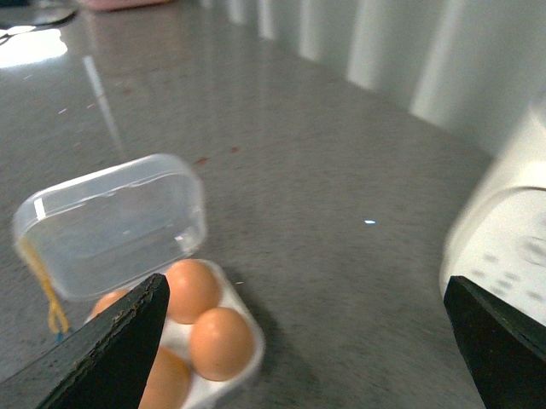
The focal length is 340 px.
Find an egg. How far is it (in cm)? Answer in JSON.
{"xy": [220, 336], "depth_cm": 19.8}
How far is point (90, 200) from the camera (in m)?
0.173
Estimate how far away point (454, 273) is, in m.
0.253
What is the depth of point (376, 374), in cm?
24.2
